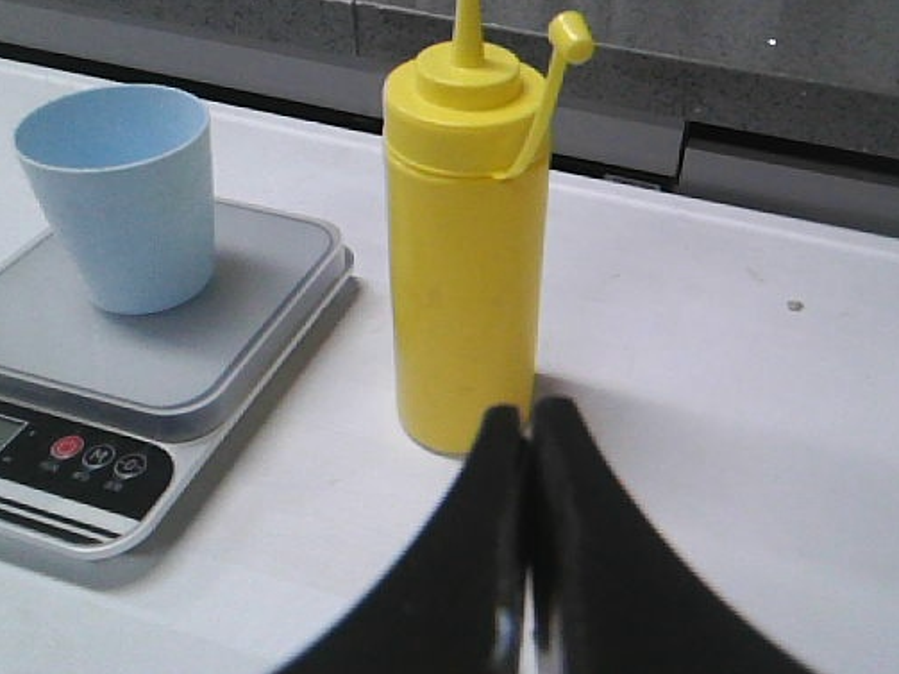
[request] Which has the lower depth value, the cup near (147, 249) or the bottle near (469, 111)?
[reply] The bottle
